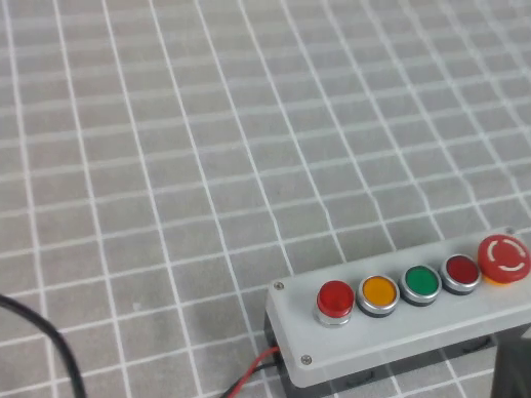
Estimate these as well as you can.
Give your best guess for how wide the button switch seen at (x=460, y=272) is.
roughly 29 mm
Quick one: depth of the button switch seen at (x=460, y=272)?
About 442 mm from the camera.
